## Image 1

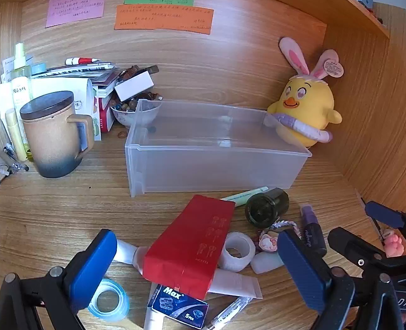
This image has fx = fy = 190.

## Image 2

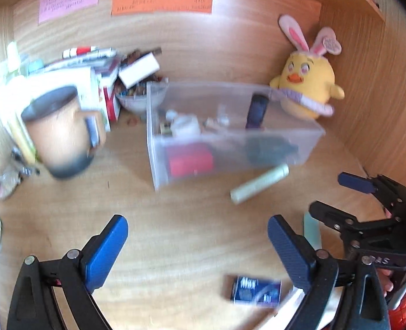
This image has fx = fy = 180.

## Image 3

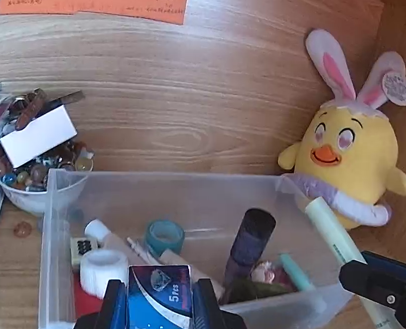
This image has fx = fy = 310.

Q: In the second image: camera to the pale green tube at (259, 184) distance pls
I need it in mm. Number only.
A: 223
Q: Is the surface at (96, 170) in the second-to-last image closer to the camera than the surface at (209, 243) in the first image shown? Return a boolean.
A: false
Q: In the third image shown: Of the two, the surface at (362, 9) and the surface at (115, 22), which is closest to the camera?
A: surface at (115, 22)
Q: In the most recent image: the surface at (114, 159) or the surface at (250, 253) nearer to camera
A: surface at (250, 253)
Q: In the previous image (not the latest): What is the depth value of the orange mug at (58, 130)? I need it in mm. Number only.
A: 158
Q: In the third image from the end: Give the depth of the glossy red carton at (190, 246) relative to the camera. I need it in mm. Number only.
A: 150
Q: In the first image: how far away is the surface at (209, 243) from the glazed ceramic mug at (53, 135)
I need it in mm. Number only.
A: 237
